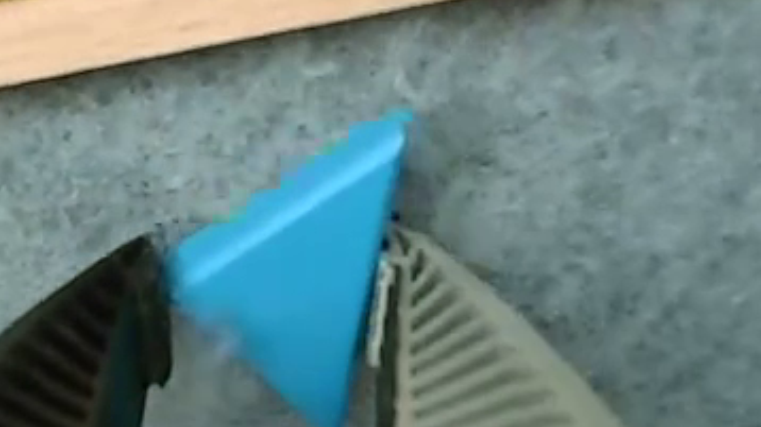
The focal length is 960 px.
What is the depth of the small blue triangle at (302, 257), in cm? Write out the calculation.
True size ≈ 2.3 cm
Edge pixels: (196, 234), (374, 273)
Size in pixels = √((374 - 196)² + (273 - 234)²) = 182 px
Distance = focal length · true size / size in pixels = 960 · 2.3 / 182 = 12.1 cm
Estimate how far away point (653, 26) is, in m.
0.11
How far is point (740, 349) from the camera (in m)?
0.13
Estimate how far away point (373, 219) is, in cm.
11.4
